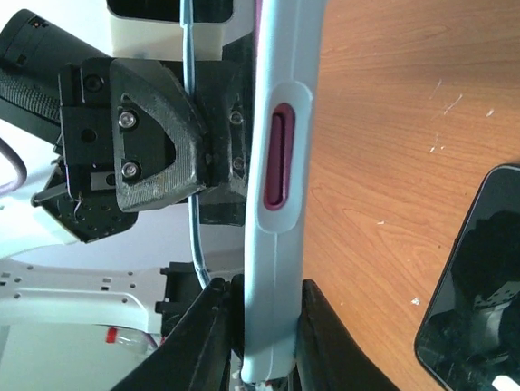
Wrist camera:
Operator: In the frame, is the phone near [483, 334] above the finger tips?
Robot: no
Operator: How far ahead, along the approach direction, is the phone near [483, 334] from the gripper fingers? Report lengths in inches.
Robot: 3.0 in
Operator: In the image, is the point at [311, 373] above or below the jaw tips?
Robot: below
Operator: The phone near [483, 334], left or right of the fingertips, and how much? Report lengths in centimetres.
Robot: 13.4 cm to the right
